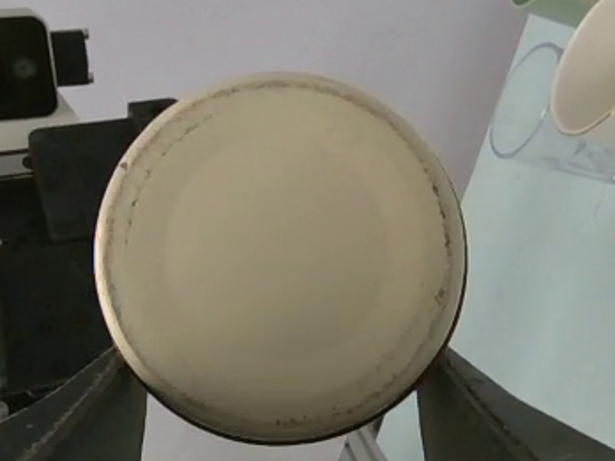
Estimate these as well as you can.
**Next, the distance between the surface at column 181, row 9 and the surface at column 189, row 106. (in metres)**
around 0.680 metres

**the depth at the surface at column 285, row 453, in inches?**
around 34.0 inches

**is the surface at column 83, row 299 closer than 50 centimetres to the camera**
yes

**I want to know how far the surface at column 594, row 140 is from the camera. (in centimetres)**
around 36.6 centimetres

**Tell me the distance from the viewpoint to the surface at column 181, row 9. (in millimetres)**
around 758 millimetres

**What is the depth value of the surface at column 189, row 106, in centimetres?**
around 12.4 centimetres

